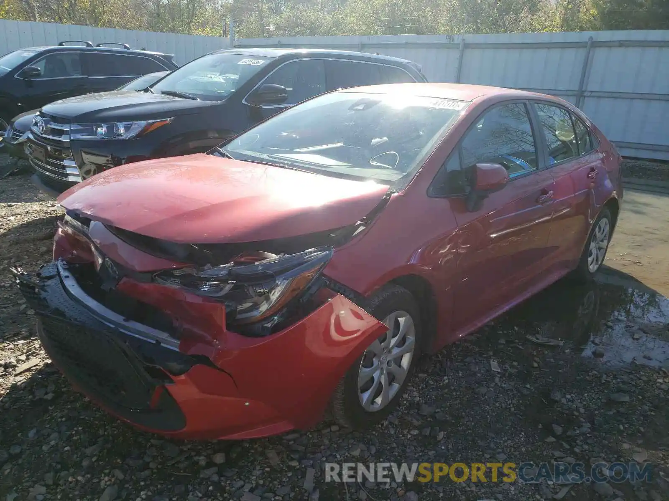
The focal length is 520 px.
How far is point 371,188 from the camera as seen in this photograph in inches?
99.9

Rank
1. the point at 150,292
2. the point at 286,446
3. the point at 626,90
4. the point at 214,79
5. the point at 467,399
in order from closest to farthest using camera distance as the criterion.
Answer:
the point at 150,292 → the point at 286,446 → the point at 467,399 → the point at 214,79 → the point at 626,90

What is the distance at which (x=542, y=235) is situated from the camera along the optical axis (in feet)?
12.2

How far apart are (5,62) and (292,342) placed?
9.66 meters

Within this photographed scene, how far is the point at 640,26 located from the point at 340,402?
17110 mm

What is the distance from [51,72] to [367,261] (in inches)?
351

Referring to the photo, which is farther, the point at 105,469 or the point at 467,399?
the point at 467,399

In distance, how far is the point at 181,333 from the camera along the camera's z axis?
2.02 m

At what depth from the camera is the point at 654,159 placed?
11.5m

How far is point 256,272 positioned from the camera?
2.01 m

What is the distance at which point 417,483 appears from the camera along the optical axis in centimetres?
239

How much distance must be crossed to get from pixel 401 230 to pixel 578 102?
36.9 ft

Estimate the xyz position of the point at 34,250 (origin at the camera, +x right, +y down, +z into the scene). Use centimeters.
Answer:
(-263, 0, 461)

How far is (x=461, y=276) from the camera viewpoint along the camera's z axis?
9.70 ft

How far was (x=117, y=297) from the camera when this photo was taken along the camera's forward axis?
87.5 inches

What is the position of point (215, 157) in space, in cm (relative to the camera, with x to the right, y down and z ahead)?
(-75, -59, 331)

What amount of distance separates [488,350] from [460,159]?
1.36 metres

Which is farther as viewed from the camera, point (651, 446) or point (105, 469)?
point (651, 446)

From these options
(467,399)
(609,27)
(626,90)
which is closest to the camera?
(467,399)

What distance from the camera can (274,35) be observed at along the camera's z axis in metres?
31.9

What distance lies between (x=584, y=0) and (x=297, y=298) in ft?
72.5

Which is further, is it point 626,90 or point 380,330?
point 626,90

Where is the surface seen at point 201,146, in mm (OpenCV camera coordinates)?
(-1293, -1016, 5109)
